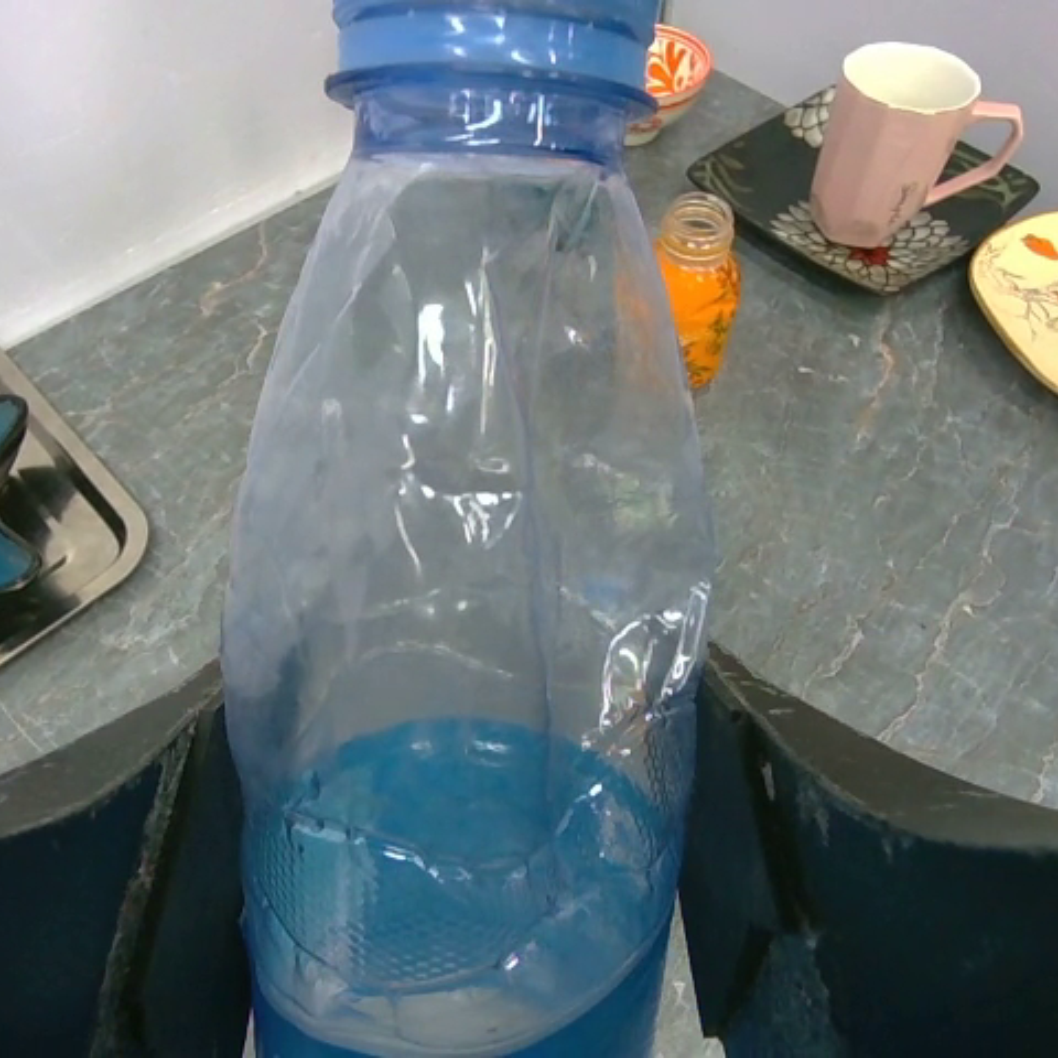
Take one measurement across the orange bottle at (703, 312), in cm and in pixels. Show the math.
Actual size ~ 11.5 cm
Endpoints: (690, 192), (711, 379)
Size in the image = sqrt((711 - 690)**2 + (379 - 192)**2) = 188 px
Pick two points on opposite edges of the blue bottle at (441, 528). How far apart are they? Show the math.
Actual size ~ 5.3 cm
Endpoints: (234, 528), (708, 528)
Size in the image = 708 - 234 = 474 px
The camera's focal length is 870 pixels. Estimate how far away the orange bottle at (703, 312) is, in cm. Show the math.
Depth = focal length * actual size / size in the image = 870 * 11.5 / 188 = 53.2 cm
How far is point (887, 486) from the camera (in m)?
0.511
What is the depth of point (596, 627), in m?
0.091
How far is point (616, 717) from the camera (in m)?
0.097
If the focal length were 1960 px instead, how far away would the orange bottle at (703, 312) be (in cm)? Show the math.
Depth = focal length * actual size / size in the image = 1960 * 11.5 / 188 = 119.9 cm
